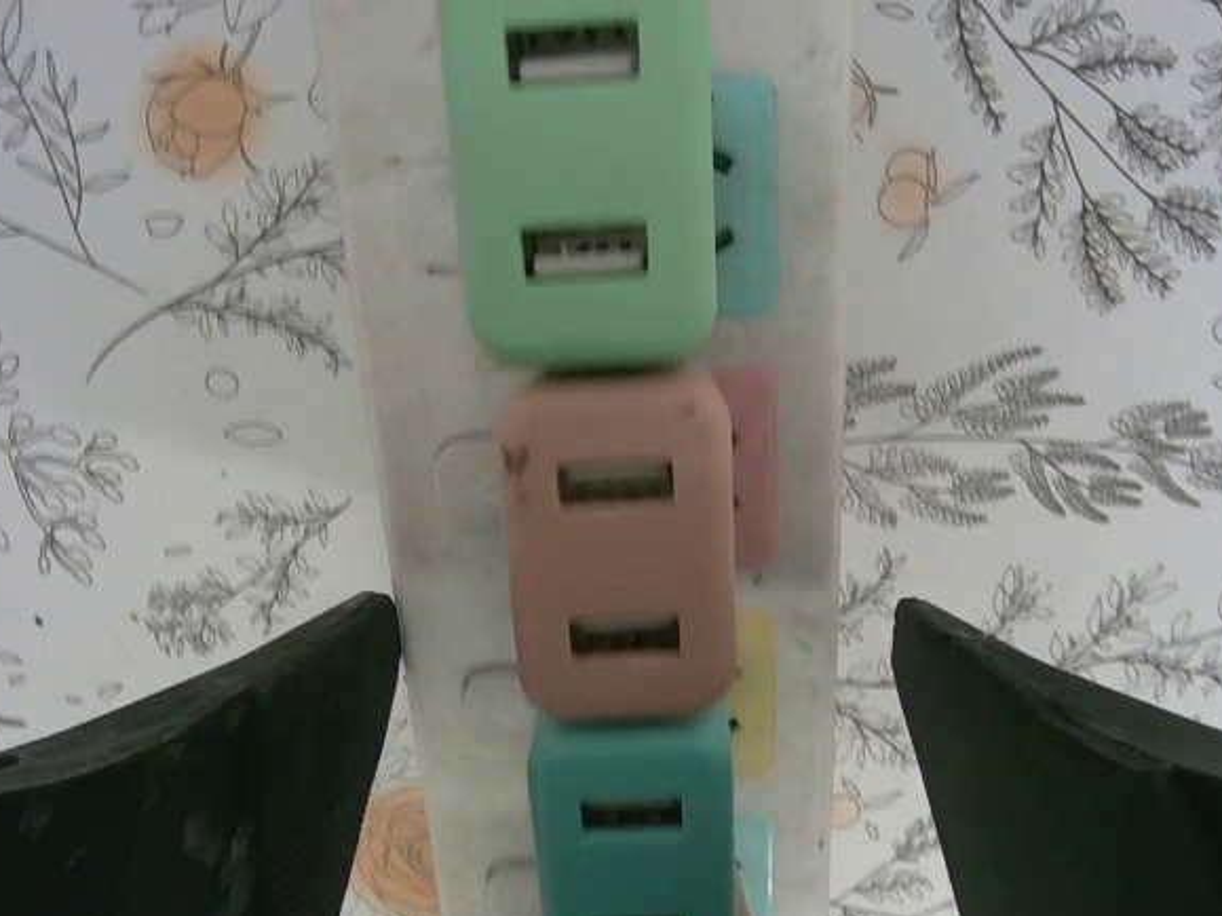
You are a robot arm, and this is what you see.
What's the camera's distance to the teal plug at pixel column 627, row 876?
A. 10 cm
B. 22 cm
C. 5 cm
A

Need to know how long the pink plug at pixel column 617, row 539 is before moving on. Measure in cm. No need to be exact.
4 cm.

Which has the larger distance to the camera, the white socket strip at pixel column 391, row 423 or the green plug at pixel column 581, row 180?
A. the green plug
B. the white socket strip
B

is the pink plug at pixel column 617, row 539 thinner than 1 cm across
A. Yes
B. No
B

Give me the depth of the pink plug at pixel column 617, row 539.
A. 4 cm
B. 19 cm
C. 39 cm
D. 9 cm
D

